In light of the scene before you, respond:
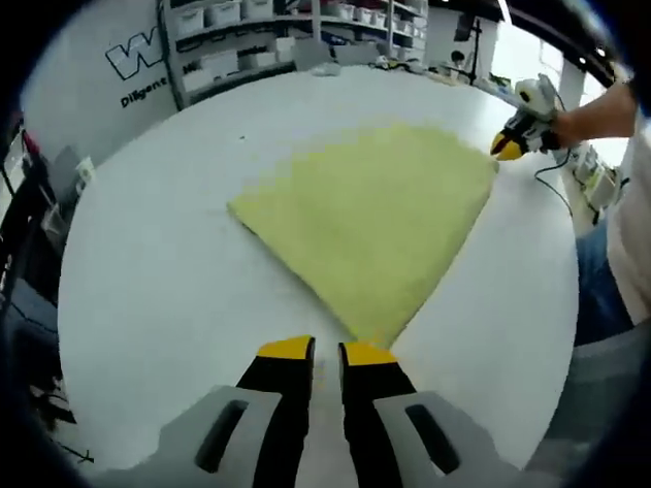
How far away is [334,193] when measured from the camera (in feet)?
0.771

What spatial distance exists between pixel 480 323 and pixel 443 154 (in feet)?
0.875

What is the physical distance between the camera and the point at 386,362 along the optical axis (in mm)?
83

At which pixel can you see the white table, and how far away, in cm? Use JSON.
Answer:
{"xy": [150, 285], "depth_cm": 17.2}

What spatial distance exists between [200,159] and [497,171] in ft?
1.705

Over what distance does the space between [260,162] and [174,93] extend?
2.375 m

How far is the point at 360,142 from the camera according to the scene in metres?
0.308

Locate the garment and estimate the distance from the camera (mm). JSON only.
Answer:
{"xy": [371, 218], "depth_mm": 211}

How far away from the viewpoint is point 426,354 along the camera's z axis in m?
0.135

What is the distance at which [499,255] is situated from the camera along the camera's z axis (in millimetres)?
183

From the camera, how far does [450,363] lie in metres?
0.128

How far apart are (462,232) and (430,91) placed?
786mm

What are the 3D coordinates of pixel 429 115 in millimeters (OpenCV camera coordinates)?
(255, -318, 427)

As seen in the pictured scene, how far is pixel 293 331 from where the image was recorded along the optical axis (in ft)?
0.494

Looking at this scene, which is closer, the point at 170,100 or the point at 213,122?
the point at 213,122

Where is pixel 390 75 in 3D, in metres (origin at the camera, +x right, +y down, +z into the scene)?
(0.313, -0.822, 0.804)

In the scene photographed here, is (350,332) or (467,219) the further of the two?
(467,219)

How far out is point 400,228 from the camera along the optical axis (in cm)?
20.3

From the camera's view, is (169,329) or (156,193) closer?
(169,329)
